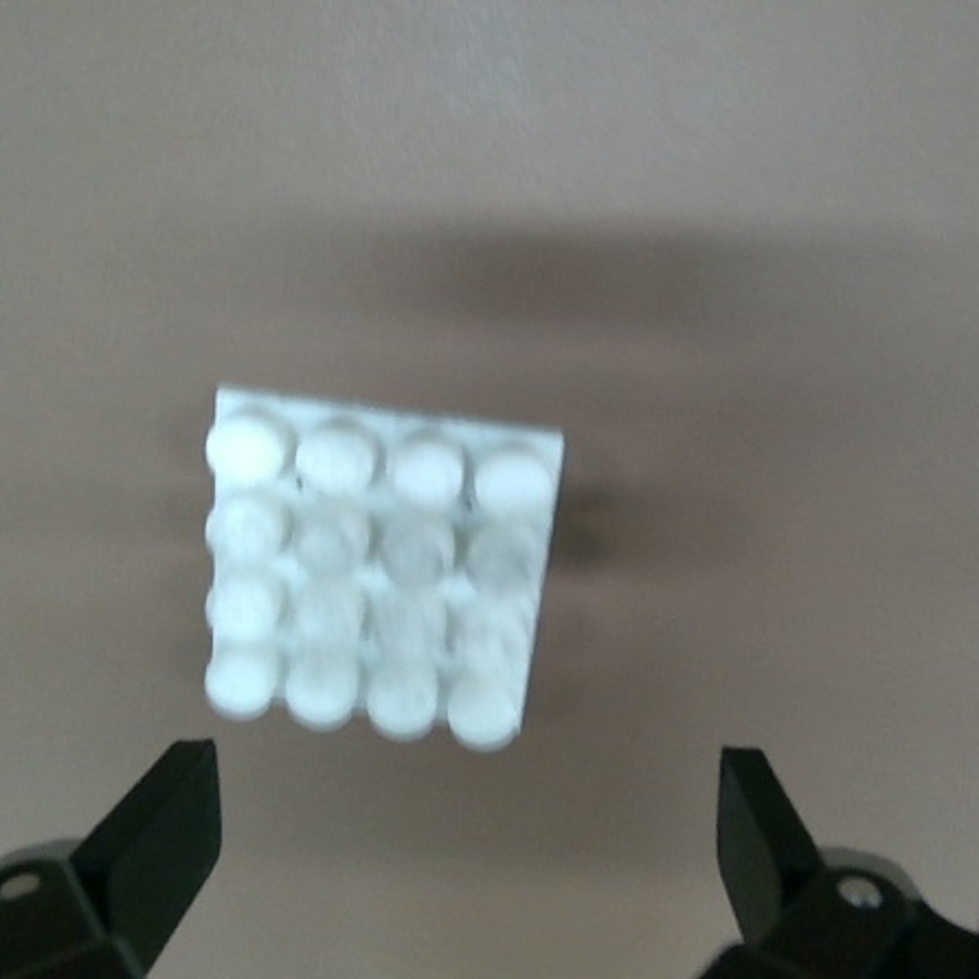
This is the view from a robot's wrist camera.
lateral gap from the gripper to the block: Left 4.6cm.
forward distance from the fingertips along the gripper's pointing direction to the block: 16.2cm.
